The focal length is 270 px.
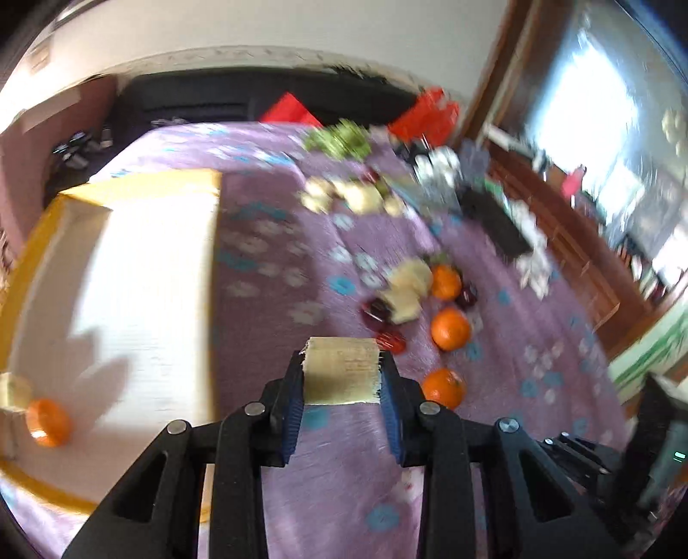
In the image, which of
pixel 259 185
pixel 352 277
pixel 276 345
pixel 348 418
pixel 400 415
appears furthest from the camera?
pixel 259 185

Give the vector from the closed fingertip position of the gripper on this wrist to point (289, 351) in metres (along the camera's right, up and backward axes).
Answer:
(-0.039, -0.011, -0.059)

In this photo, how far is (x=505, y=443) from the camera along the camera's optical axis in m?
0.06

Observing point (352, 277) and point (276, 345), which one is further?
point (352, 277)

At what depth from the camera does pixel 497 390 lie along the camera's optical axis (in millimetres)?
206

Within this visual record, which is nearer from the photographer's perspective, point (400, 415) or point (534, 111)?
point (400, 415)

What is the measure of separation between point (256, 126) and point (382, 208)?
354 mm

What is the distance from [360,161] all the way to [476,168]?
0.21 m

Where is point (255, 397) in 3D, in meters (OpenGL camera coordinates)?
(-0.058, -0.072, -0.160)

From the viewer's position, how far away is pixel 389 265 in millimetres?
277

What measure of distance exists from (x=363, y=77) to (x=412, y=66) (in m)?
0.36

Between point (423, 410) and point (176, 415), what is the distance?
0.15m

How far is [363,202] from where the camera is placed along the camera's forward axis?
0.32 m

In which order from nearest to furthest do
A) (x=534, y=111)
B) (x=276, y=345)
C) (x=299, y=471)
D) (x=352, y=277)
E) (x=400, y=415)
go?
(x=400, y=415), (x=299, y=471), (x=276, y=345), (x=352, y=277), (x=534, y=111)

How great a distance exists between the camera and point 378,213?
335 millimetres

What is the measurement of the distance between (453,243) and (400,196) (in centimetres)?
10.7

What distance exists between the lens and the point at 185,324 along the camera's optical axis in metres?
0.17

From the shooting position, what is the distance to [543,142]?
904 millimetres

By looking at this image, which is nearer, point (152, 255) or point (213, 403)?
point (213, 403)

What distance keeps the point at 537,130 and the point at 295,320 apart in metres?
1.57

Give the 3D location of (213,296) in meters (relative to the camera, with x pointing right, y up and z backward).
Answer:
(-0.107, -0.006, -0.200)

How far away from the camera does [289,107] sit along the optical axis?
2.674 ft

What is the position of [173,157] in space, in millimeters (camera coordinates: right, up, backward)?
(-283, 221, -337)

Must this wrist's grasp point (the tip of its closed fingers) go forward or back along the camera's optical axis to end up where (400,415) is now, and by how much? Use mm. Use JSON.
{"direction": "back", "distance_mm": 54}

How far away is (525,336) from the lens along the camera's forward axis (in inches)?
10.32

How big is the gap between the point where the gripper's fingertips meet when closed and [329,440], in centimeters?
6.9

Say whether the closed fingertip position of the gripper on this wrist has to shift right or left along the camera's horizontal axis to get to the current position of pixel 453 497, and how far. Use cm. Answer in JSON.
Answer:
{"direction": "right", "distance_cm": 2.5}
